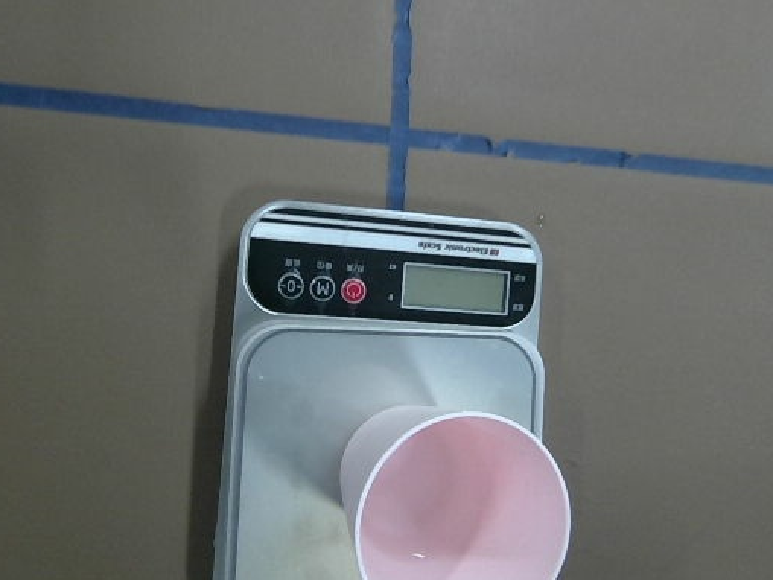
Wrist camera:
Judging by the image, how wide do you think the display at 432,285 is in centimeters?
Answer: 2.0
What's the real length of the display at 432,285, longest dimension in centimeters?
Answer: 5.3
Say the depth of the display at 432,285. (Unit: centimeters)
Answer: 34.3
